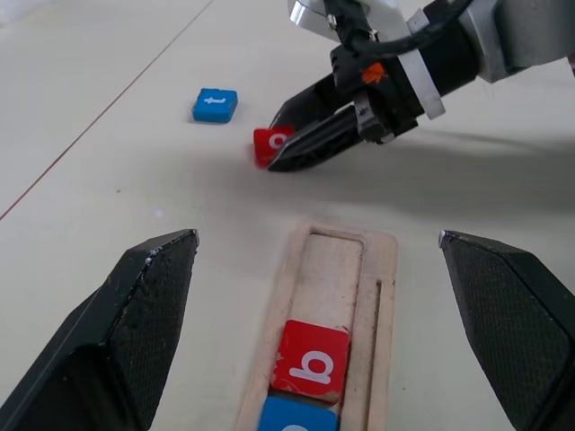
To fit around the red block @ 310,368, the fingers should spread 3.1 cm.
